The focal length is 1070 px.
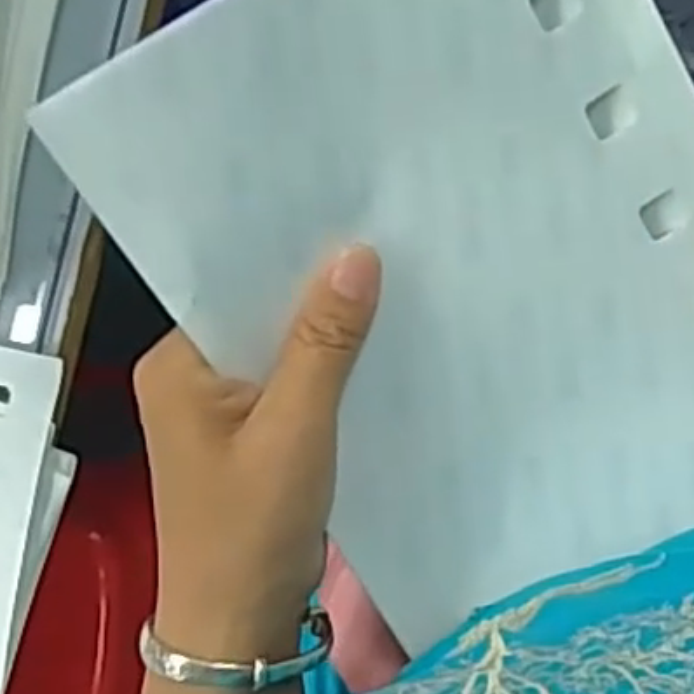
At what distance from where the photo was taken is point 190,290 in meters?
0.31

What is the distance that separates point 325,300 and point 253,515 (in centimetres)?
6.4

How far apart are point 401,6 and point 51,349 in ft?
1.02

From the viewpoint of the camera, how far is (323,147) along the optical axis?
31.2 centimetres

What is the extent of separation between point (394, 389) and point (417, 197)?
61mm

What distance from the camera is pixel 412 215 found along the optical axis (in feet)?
1.06

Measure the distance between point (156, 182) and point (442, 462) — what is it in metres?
0.12

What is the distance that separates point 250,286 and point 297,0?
3.21 inches

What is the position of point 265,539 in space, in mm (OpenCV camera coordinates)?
(-22, 54, 306)

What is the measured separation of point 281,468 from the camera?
0.991 feet

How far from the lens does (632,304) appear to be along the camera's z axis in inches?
13.22

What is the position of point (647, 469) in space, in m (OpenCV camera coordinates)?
(0.100, 0.041, 0.344)

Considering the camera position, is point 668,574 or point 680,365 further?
point 680,365

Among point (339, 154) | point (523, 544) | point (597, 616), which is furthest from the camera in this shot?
point (523, 544)

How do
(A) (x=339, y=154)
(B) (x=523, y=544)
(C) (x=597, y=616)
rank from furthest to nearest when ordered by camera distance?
(B) (x=523, y=544)
(A) (x=339, y=154)
(C) (x=597, y=616)

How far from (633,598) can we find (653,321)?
95 mm

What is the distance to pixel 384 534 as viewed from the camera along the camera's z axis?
34.7 centimetres

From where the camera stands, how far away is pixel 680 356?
339mm

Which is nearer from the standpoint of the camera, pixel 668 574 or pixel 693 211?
pixel 668 574

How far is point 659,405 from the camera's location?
0.34m

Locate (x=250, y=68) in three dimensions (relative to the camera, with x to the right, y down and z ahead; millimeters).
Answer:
(-26, -77, 300)

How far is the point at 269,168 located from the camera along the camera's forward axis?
0.31 metres
